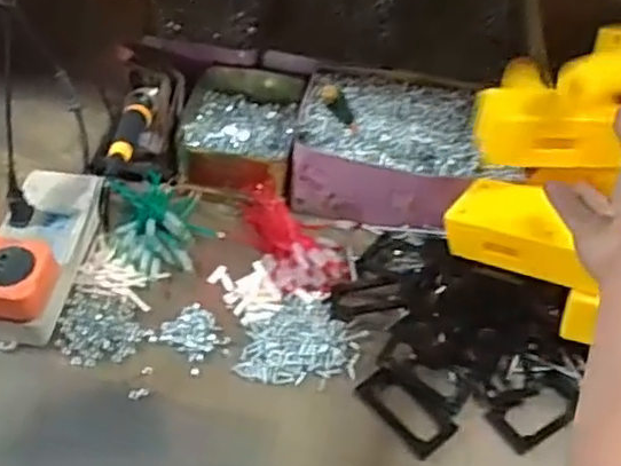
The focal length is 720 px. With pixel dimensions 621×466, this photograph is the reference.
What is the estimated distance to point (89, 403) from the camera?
21.70 inches

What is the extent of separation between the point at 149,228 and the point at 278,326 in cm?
15.4

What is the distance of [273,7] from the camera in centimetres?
80.6

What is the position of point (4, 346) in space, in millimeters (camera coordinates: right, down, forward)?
(-256, 95, 578)

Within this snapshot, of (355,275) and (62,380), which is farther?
(355,275)

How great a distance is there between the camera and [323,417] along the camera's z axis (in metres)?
0.566

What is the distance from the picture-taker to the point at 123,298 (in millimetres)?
616

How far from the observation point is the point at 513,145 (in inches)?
24.13

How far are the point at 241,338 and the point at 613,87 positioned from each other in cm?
34.7

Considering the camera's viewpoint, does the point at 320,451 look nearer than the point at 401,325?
Yes

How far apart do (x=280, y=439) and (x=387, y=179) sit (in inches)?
10.08

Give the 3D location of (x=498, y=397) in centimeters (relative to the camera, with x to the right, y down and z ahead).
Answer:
(14.7, 13.1, 58.8)

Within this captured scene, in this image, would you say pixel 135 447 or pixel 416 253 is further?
pixel 416 253

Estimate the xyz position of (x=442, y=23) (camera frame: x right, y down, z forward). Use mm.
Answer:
(163, -262, 942)

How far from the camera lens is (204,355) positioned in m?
0.592

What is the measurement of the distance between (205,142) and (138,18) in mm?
191

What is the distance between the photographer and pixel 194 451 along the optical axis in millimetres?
533

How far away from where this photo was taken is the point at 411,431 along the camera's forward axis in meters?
0.568

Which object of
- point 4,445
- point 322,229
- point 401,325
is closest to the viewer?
point 4,445

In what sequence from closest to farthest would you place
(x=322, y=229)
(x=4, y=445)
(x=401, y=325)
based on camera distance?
(x=4, y=445) → (x=401, y=325) → (x=322, y=229)

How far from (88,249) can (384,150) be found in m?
0.287

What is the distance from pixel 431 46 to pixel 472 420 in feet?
1.776

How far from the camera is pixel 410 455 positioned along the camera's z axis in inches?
21.82
